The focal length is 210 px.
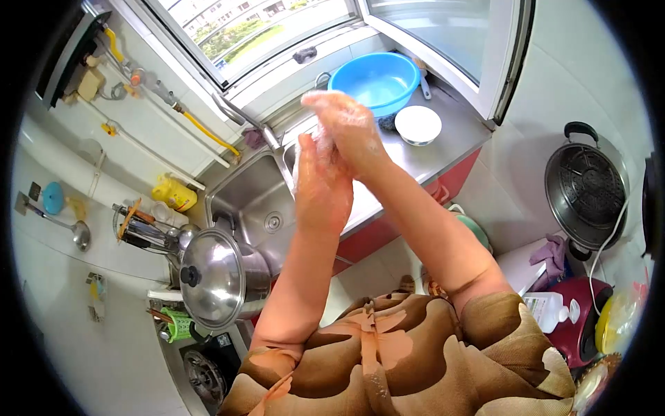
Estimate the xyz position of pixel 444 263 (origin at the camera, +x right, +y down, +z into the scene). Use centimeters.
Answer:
(13.7, 6.9, 22.9)

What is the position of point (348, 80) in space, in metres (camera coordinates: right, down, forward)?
(0.059, -0.490, 0.717)

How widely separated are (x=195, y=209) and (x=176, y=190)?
0.135 m

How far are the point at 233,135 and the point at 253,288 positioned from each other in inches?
25.78

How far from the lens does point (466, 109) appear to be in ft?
2.039

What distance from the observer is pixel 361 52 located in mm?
726

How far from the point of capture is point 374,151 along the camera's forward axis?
0.229 m

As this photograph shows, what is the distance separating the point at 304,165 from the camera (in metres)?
0.220

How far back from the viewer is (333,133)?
0.233m

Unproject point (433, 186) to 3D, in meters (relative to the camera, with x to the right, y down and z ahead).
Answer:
(0.607, -0.125, 1.176)

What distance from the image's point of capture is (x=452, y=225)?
226 millimetres

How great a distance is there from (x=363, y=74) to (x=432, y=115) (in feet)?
1.115

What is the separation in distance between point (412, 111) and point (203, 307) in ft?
2.706

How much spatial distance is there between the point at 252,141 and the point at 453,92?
835 mm

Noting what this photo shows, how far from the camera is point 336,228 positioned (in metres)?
0.248

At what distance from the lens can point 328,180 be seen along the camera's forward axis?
0.867 ft

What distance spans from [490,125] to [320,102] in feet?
2.181

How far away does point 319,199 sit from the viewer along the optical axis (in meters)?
0.228
